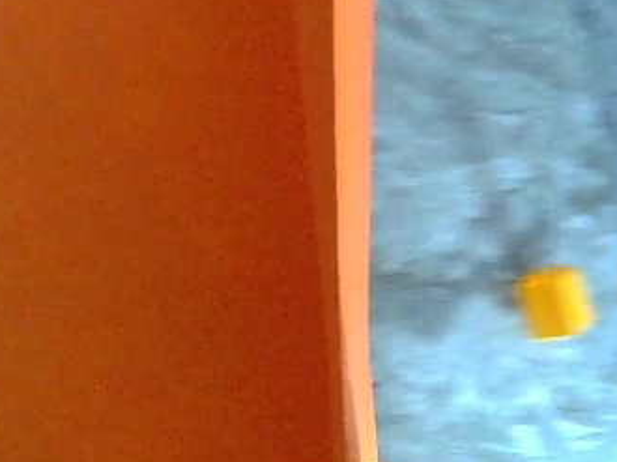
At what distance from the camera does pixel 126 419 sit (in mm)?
110

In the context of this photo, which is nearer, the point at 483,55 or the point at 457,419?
the point at 457,419

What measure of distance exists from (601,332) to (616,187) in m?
0.146

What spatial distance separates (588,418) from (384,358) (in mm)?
227

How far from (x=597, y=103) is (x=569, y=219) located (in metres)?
0.145

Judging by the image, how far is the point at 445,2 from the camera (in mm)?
499

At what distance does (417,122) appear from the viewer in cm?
44.9

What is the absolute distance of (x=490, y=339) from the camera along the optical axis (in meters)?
0.458

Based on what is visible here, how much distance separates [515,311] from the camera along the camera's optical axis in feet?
1.589

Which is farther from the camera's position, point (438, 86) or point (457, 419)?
point (438, 86)

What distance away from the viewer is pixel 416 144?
0.443 m

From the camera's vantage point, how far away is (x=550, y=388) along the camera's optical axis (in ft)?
1.637

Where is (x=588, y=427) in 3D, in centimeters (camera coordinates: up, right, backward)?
(-14.3, 20.4, -52.5)

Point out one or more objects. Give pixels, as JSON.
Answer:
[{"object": "orange sheet", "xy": [34, 156]}]

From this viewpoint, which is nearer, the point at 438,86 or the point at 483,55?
the point at 438,86

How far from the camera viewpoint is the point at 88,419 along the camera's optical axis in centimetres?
11.0

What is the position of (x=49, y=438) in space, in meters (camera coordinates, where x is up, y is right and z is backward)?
(-0.031, -0.038, -0.110)

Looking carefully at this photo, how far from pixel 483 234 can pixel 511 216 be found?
4.2 cm
